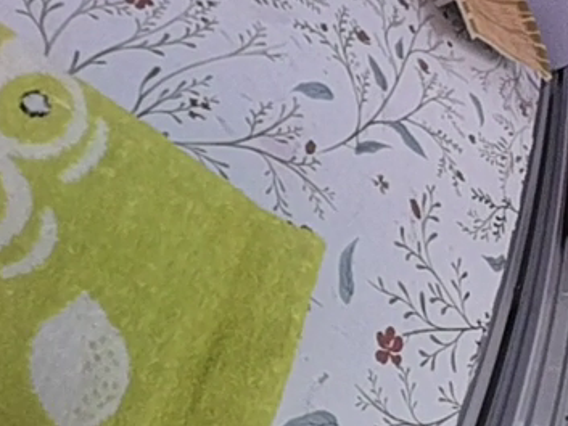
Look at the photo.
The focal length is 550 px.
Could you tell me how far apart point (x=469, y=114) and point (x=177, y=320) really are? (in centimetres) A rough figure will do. 28
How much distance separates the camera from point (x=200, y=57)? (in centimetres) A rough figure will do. 22
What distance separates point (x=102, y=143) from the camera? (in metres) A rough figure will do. 0.17
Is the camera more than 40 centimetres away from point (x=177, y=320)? no
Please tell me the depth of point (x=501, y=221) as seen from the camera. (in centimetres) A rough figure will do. 34
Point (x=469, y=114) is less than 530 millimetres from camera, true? yes
